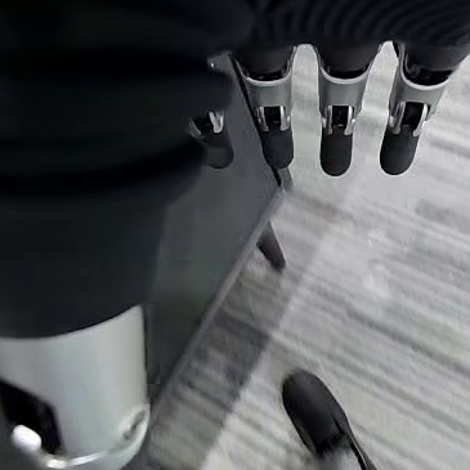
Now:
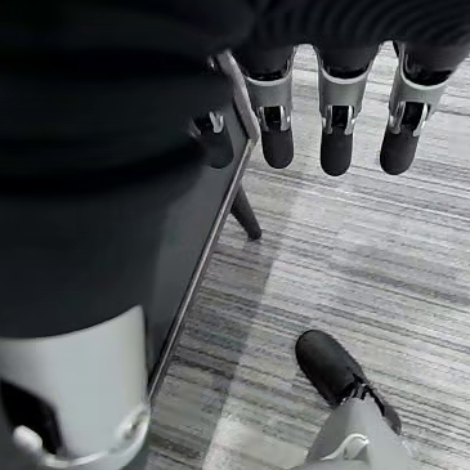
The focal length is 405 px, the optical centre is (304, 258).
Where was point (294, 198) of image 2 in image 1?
[324, 234]
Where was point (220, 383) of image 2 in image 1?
[218, 413]
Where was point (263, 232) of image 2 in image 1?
[287, 263]
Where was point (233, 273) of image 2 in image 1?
[250, 300]
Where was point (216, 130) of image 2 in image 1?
on the gripper
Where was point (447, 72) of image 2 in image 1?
on the gripper
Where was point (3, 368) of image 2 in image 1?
on the gripper
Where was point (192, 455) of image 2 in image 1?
out of view
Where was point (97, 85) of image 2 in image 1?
on the gripper
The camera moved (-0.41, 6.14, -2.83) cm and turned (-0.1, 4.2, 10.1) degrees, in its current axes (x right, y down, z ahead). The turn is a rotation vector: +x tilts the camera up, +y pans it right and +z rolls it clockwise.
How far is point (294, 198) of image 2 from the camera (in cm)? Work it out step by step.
Match in image 1: (324, 234)
Lens distortion: small
Without the rotation = (324, 234) rotated by (0.1, -4.2, -10.1) degrees = (290, 233)
Shift in y = 233 − 198 = 35 px
Pixels from centre = 233 − 258 = -25 px
Depth = (focal length × move down − pixels from centre × move ahead) ÷ shift = (405 × 6.14 − (-25) × (-2.83)) ÷ 35 = (2486.7 − 70.75) ÷ 35 = 2415.95 ÷ 35 = 69.0 cm
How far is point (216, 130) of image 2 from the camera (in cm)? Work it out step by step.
Match in image 1: it moves with the camera, so can't triangulate
Depth by eye ≈ 14.4 cm
